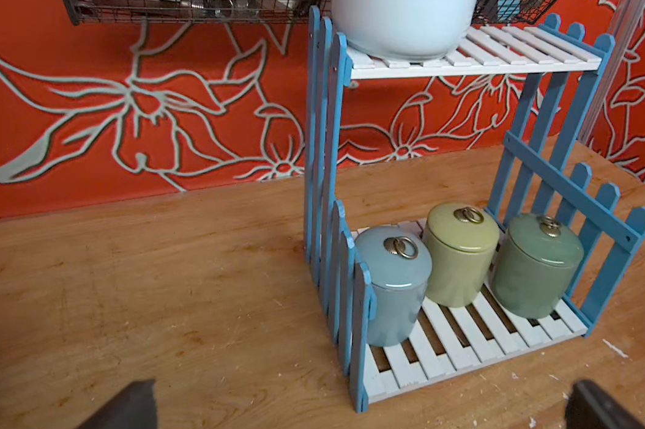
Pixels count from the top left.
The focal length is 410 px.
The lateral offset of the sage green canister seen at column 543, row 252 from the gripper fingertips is twenty centimetres to the right.
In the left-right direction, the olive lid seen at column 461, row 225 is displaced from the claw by eleven centimetres to the right.
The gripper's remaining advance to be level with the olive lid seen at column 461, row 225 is thirty-one centimetres.
